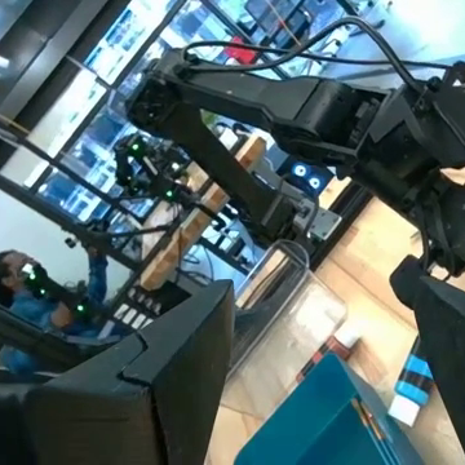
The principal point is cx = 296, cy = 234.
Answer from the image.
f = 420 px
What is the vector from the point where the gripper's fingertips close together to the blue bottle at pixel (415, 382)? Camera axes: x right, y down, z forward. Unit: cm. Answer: (10.9, 13.3, 30.4)
